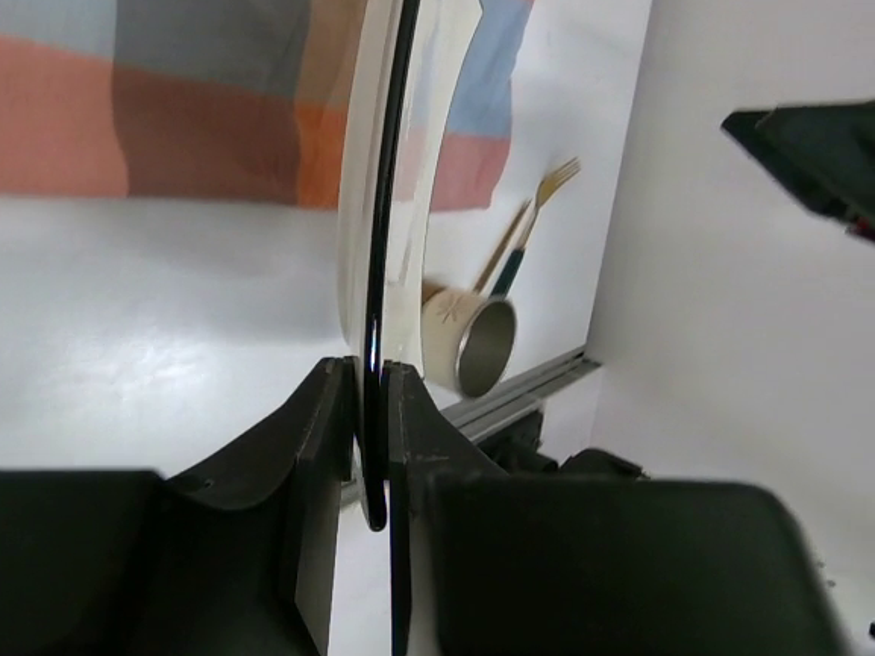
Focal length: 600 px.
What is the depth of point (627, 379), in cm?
83.8
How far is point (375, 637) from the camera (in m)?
0.555
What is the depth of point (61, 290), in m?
0.267
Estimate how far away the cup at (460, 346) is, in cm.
41.0
